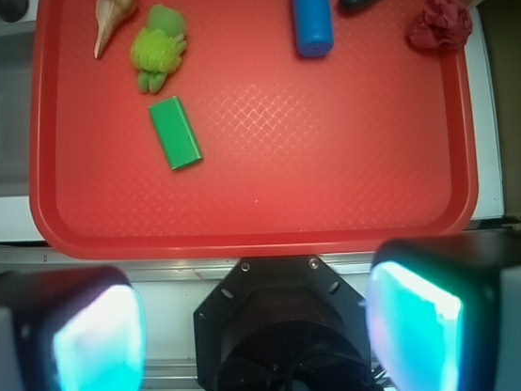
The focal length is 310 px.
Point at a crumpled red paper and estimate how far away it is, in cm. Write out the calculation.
Position in the image: (438, 23)
Endpoints: (428, 49), (457, 2)
Span in pixels = sqrt((457 - 428)**2 + (49 - 2)**2) = 55 px
Actual span ~ 4.6 cm
Distance from the camera = focal length * actual span / span in pixels = 310 * 4.6 / 55 = 25.9 cm
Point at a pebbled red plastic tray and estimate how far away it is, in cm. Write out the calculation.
Position in the image: (256, 218)
Endpoints: (33, 102), (469, 102)
Span in pixels = 469 - 33 = 436 px
Actual span ~ 40.9 cm
Distance from the camera = focal length * actual span / span in pixels = 310 * 40.9 / 436 = 29.1 cm
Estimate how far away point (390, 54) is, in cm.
30.2
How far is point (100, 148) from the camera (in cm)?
28.7
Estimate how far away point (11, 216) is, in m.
0.283
